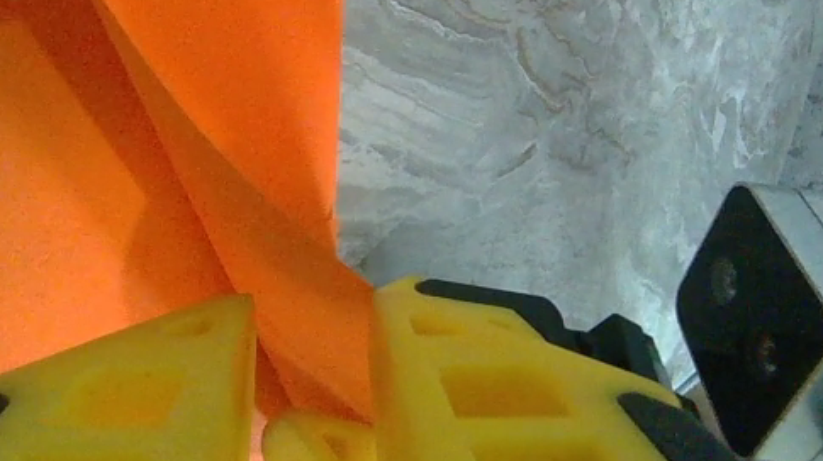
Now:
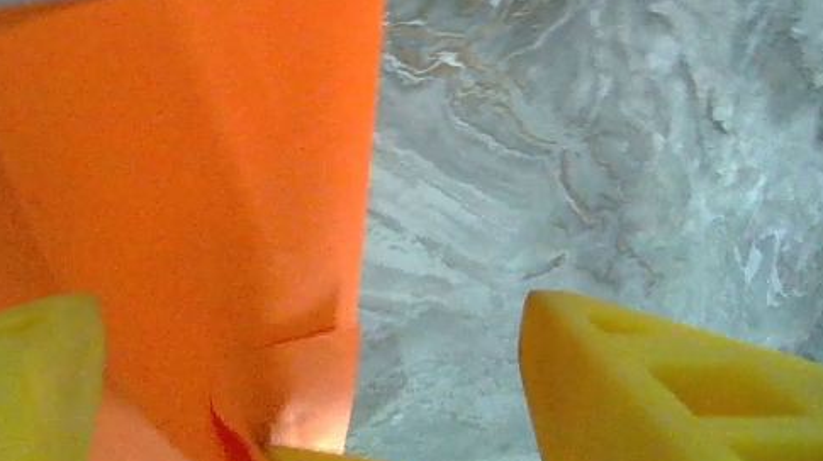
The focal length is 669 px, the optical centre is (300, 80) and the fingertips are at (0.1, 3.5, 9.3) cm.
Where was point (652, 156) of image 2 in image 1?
[611, 27]
